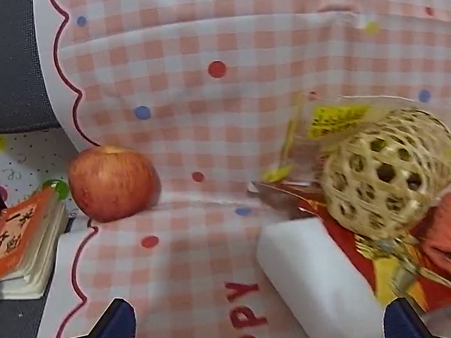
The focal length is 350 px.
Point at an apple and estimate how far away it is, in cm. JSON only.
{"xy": [111, 181], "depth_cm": 27.9}
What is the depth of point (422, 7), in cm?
27.5
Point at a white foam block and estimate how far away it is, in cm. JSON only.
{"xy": [318, 310], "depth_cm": 18.0}
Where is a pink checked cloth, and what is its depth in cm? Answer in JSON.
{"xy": [254, 24], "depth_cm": 25.3}
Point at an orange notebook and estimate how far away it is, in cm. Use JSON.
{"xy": [21, 241], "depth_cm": 22.6}
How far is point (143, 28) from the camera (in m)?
0.25
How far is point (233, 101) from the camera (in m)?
0.29
